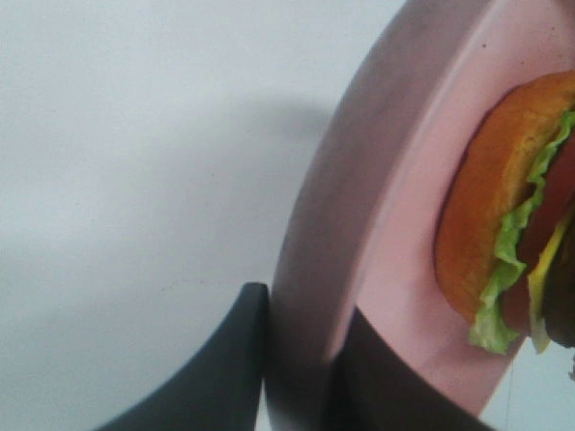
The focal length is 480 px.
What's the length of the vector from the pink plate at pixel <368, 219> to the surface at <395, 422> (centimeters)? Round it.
around 3 cm
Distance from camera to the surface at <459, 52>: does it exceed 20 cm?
no
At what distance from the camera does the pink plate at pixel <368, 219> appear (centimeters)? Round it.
around 8 cm
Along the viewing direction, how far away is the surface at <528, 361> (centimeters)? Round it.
around 56 cm
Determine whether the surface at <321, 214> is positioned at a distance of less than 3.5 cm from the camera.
no
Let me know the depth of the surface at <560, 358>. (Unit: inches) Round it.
around 24 in
